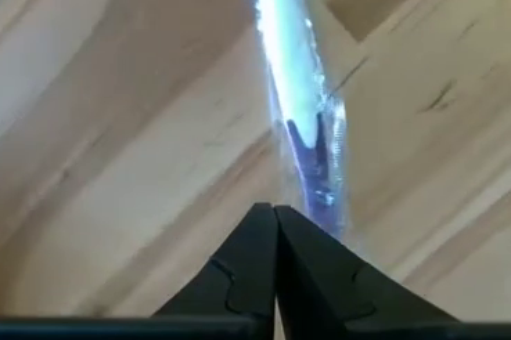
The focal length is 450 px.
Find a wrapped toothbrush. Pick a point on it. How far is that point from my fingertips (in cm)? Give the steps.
Where the fingertips would meet: at (268, 229), depth ≈ 11.0 cm
Wrapped toothbrush: at (296, 106), depth ≈ 16.2 cm
Ahead = object depth - fingertip depth = 16.2 - 11.0 = 5.2 cm
Right of the fingertips ≈ 1.5 cm
Down from the fingertips ≈ -3.5 cm
Total distance = √(ahead² + right² + down²) = √(5.2² + 1.5² + (-3.5)²) = 6.4 cm
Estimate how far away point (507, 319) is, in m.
0.195
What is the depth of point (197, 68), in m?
0.156
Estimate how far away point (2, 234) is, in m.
0.163
